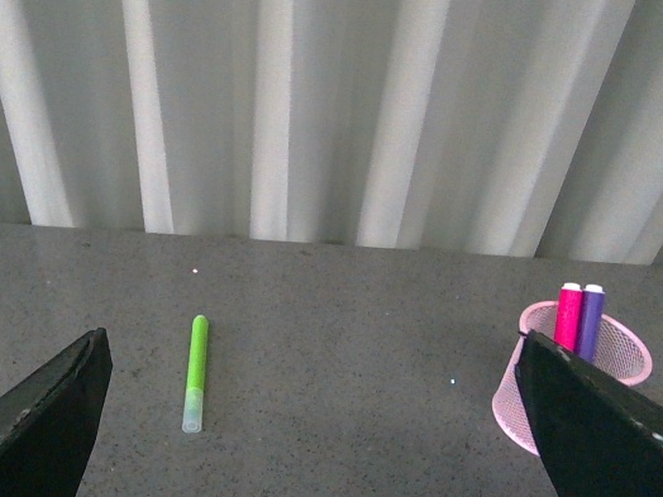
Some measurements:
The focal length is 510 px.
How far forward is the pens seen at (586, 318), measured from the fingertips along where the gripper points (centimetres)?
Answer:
It's 21.0 centimetres.
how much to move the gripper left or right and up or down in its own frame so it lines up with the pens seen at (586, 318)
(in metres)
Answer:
The gripper should go 0.226 metres to the right and 0.158 metres down.
